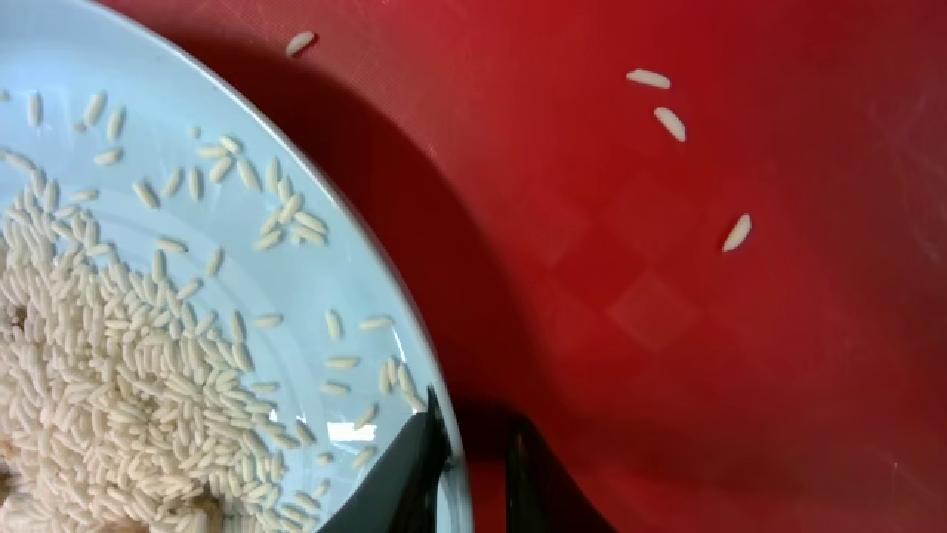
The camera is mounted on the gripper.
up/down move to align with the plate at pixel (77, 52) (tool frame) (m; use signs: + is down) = -0.069
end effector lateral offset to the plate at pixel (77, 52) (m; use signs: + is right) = -0.081
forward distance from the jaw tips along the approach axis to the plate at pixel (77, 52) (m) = 0.036
